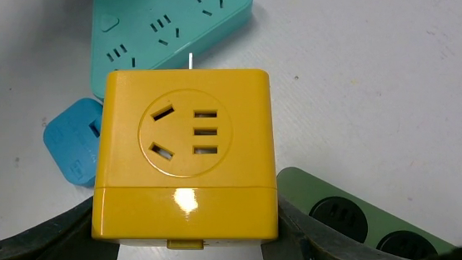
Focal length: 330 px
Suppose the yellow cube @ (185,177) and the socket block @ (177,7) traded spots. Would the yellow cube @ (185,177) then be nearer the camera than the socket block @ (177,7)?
No

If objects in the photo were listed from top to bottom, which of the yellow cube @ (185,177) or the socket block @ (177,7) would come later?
The yellow cube

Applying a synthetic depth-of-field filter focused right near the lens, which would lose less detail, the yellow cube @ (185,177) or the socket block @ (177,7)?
The yellow cube

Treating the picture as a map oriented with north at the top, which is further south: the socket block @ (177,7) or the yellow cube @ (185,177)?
The yellow cube

